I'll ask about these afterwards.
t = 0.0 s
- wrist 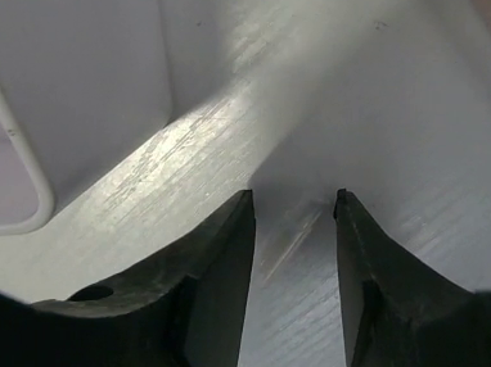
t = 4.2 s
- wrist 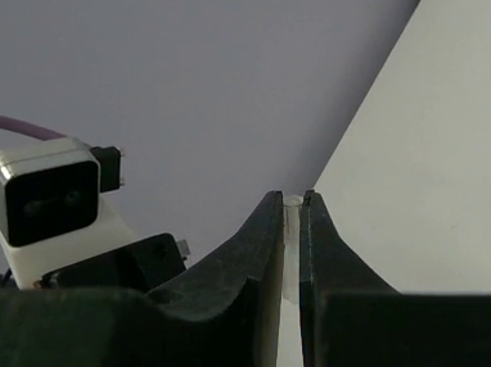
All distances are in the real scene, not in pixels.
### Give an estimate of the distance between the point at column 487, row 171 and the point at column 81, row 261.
approx. 419 millimeters

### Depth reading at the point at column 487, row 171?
approx. 502 millimeters

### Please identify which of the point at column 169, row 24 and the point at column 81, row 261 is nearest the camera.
the point at column 81, row 261

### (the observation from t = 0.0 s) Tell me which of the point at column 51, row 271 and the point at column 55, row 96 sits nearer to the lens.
the point at column 55, row 96

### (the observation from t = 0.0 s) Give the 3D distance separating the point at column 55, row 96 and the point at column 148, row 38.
approx. 49 millimeters

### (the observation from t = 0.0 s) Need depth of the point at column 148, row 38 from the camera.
approx. 127 millimeters

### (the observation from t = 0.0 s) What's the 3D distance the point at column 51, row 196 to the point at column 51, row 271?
approx. 98 millimeters

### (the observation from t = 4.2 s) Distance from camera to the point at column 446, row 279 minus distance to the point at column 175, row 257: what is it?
approx. 222 millimeters

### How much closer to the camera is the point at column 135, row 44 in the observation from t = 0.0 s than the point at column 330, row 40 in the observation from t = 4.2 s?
687 millimeters

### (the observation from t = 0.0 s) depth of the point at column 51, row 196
approx. 83 millimeters

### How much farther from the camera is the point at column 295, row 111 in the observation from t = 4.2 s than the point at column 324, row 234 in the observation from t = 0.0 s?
642 millimeters

